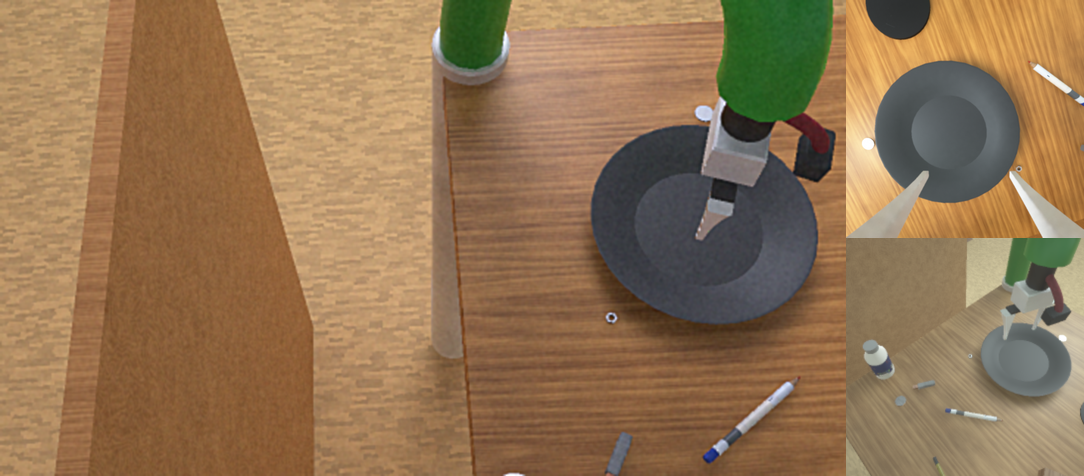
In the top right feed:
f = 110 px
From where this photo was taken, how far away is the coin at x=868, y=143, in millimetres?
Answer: Roughly 208 mm.
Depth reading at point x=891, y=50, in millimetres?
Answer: I'd say 194 mm.
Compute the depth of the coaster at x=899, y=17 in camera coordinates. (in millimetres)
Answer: The depth is 185 mm.
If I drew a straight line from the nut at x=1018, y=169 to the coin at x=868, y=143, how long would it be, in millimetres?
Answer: My estimate is 281 mm.
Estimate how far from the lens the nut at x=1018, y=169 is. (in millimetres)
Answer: Depth: 214 mm.
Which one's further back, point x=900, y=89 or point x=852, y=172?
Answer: It's point x=852, y=172.
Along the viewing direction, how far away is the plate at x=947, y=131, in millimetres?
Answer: That's 204 mm.
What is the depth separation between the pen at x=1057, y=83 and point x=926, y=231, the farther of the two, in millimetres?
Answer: Estimated 37 mm.
